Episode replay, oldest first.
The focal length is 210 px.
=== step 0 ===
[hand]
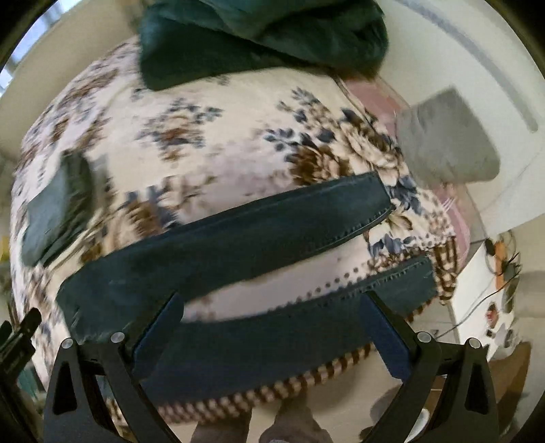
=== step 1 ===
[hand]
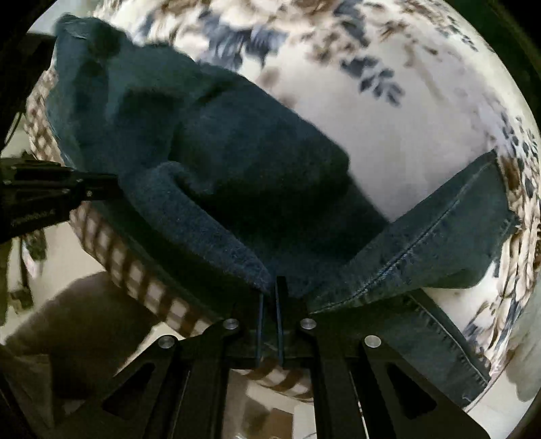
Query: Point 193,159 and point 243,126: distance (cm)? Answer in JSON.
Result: {"result_cm": 4}
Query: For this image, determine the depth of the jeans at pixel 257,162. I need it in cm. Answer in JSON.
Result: {"result_cm": 12}
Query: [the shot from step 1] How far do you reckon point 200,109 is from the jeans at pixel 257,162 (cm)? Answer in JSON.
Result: {"result_cm": 6}
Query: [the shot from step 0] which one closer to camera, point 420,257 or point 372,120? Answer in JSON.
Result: {"result": "point 420,257"}
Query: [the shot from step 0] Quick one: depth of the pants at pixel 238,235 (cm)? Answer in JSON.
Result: {"result_cm": 32}
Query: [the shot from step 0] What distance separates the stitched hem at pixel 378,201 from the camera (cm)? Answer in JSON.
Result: {"result_cm": 32}
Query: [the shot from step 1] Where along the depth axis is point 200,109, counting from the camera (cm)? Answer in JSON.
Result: {"result_cm": 12}
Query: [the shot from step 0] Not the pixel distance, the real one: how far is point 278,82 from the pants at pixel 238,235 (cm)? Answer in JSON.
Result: {"result_cm": 35}
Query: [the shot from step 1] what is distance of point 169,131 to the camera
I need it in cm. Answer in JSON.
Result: {"result_cm": 12}
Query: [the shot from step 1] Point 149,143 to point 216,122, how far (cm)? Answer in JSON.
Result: {"result_cm": 5}
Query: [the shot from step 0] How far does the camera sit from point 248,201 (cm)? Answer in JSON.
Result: {"result_cm": 33}
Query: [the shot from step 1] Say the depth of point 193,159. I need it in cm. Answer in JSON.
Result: {"result_cm": 12}
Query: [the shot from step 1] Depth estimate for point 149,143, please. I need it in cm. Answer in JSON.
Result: {"result_cm": 12}
